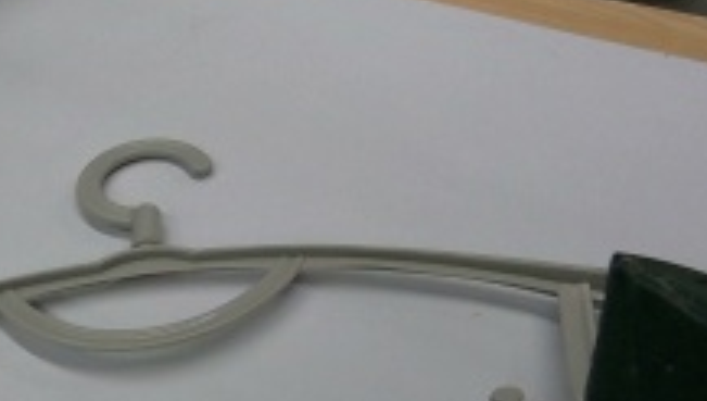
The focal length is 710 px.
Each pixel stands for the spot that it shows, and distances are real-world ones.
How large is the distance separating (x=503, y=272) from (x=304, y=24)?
0.739ft

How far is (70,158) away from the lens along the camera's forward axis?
0.33 metres

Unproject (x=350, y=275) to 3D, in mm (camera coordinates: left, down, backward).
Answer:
(2, 29, -280)

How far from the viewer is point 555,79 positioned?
392mm

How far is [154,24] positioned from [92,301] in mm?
232

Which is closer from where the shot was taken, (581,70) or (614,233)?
(614,233)

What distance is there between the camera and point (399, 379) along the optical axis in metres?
0.24

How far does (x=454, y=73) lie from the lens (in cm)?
39.5

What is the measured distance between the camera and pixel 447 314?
26.8cm

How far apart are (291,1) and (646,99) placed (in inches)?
8.37

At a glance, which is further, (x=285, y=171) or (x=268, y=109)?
(x=268, y=109)

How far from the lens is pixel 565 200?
1.048 ft

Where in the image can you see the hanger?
(184, 324)

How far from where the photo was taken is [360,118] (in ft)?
1.19

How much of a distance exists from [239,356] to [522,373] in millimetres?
96

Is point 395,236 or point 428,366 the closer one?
point 428,366

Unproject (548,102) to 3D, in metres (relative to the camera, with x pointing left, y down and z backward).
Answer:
(-0.093, -0.047, -0.375)

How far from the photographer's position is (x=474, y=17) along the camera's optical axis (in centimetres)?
44.5
